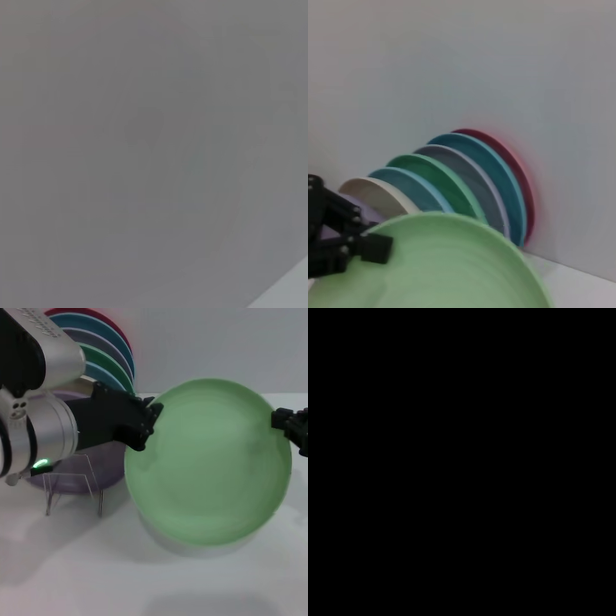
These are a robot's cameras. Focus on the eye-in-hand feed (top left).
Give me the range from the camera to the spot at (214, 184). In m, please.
approximately 0.592 metres

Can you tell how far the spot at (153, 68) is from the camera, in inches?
approximately 20.1 inches

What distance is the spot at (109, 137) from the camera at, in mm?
approximately 497 millimetres

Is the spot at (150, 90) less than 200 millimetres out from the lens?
no

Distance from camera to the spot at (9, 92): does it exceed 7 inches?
yes

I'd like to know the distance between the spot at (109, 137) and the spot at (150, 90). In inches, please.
approximately 2.0 inches

